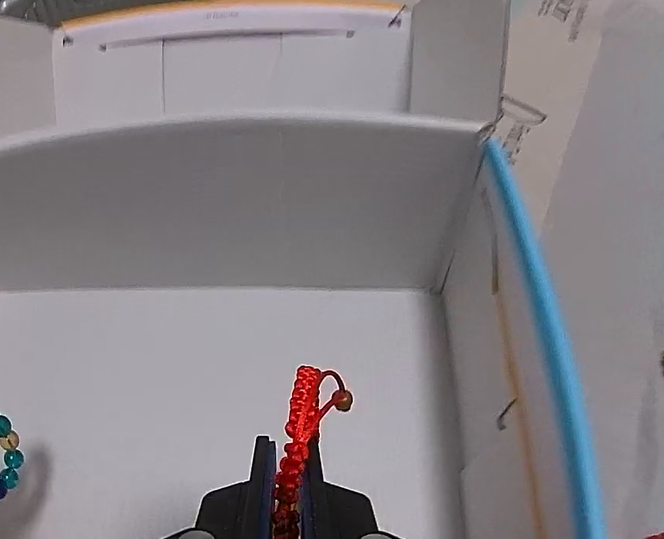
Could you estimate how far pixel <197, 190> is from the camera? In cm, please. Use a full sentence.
The scene depth at pixel <197, 190> is 22.8 centimeters.
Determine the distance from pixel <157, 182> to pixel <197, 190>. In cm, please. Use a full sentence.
Measured in 3D, the distance from pixel <157, 182> to pixel <197, 190> is 2.1 centimeters.
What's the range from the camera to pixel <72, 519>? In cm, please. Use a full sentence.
Pixel <72, 519> appears at a camera distance of 19.4 centimeters.
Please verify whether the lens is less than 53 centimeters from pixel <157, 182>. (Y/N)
Y
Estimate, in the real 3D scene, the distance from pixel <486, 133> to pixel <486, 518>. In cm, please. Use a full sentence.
The 3D distance between pixel <486, 133> and pixel <486, 518> comes to 17.0 centimeters.
